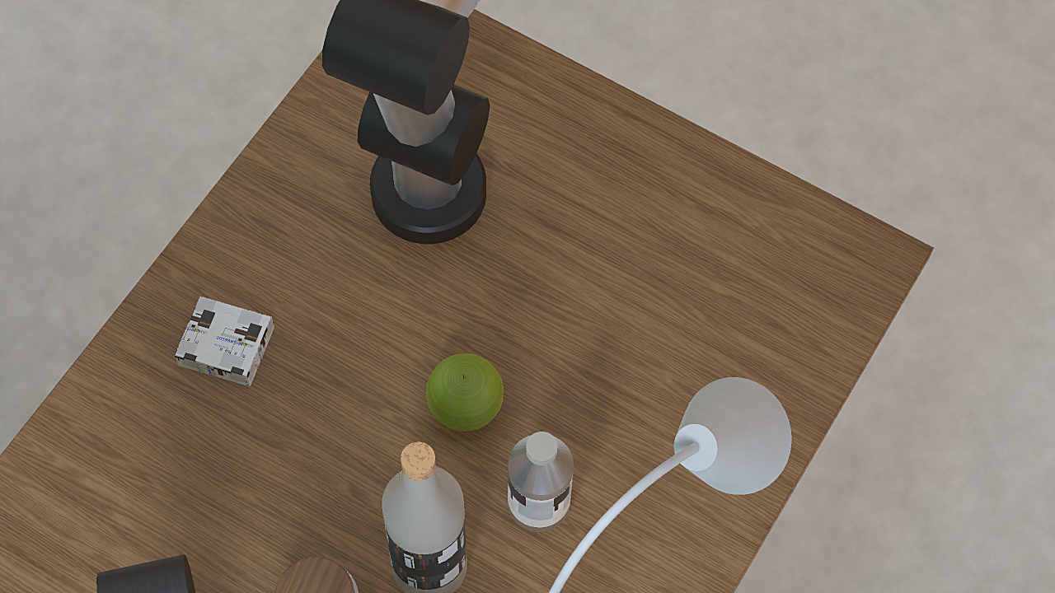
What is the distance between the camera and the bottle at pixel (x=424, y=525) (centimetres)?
169
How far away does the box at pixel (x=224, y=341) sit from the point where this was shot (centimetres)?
196
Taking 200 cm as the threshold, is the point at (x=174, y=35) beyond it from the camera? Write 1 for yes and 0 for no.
1
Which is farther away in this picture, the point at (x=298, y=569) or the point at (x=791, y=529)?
point at (x=791, y=529)
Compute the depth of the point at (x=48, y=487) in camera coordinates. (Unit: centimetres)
192
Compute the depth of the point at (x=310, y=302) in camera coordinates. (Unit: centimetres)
202
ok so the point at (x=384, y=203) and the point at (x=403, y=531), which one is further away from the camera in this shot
point at (x=384, y=203)
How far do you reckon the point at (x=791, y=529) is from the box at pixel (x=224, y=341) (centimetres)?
114
